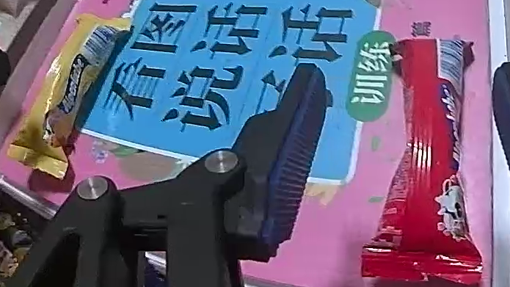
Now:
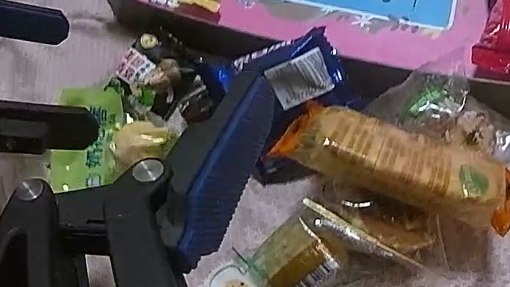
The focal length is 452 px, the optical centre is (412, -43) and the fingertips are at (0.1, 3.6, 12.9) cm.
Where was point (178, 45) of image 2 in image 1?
[29, 228]
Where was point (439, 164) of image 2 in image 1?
out of view
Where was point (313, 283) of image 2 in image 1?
out of view
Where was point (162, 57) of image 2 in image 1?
[17, 243]
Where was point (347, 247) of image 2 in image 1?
out of view
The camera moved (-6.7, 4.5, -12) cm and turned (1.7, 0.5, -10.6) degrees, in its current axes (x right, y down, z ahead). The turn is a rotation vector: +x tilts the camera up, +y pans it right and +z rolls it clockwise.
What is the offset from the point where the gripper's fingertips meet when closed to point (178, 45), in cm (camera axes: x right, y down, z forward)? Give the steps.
Match in image 1: (29, 228)
Lens distortion: too large to triangulate
Depth ≈ 24.2 cm
Right of the camera ≈ -14.1 cm
Down from the camera ≈ 5.3 cm
From the fingertips = (right, down, depth) - fingertips = (-14.1, 5.3, 24.2) - (0.1, 3.6, 12.9) = (-14.2, 1.7, 11.3) cm
Would closing now pinch that exact spot? no
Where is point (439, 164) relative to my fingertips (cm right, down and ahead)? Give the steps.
Match in image 1: out of view, so can't triangulate
Depth ≈ 15.8 cm
Right of the camera ≈ 1.0 cm
Down from the camera ≈ 7.8 cm
From the fingertips = (right, down, depth) - fingertips = (1.0, 7.8, 15.8) - (0.1, 3.6, 12.9) = (0.9, 4.2, 2.9) cm
Would closing now pinch that exact spot? no
